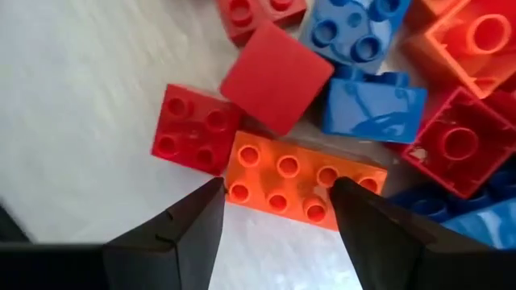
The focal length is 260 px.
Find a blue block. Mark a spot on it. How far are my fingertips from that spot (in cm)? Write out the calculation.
Where the fingertips would meet: at (282, 188), depth ≈ 10.9 cm
Blue block: at (375, 107), depth ≈ 8.5 cm
Forward = object depth − fingertip depth = 8.5 − 10.9 = -2.4 cm
Right of the fingertips ≈ 2.8 cm
Down from the fingertips ≈ -3.0 cm
Straight-line distance = √(forward² + right² + down²) = √((-2.4)² + 2.8² + (-3.0)²) = 4.8 cm
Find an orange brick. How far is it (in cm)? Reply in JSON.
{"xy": [282, 174], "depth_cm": 10.3}
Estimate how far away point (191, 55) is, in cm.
11.6
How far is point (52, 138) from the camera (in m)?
0.13
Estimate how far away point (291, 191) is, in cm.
10.7
